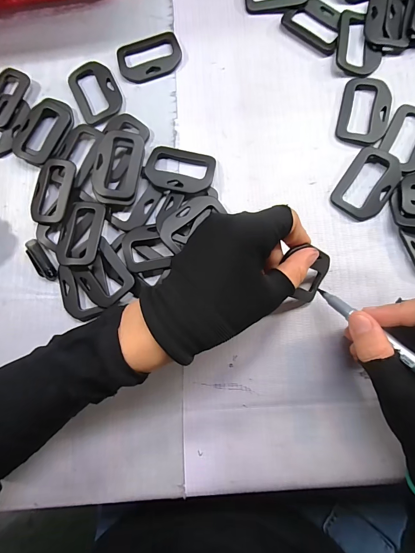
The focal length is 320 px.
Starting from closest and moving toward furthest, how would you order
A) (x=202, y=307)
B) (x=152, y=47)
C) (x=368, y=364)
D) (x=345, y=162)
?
(x=202, y=307) < (x=368, y=364) < (x=345, y=162) < (x=152, y=47)

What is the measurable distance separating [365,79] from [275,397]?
29.1 cm

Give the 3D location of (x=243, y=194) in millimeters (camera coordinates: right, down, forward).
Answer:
(33, -73, 285)

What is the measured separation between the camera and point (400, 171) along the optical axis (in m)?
0.272

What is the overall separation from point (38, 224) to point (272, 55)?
271 mm

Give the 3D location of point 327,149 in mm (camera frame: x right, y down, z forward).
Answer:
(108, -114, 285)

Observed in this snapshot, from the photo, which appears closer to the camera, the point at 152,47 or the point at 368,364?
the point at 368,364

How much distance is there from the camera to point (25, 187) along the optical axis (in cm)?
29.8

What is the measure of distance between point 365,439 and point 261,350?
0.103 metres

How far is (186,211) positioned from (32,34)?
0.851 ft

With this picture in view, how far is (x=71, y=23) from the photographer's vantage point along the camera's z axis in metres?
0.323

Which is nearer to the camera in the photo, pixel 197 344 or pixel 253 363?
pixel 197 344

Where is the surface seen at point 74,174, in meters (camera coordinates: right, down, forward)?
(-0.121, -0.092, 0.287)

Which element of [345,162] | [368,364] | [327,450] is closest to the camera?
[368,364]

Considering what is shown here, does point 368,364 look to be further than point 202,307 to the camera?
Yes

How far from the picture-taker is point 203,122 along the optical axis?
299 millimetres

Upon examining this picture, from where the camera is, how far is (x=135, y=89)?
0.306m

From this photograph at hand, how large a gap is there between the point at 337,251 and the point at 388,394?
0.117 m

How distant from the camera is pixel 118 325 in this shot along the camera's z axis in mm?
202

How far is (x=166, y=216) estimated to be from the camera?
27.7 cm

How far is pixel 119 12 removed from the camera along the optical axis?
317 millimetres

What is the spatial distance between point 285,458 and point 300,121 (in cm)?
29.1

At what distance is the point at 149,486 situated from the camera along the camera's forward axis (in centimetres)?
26.0
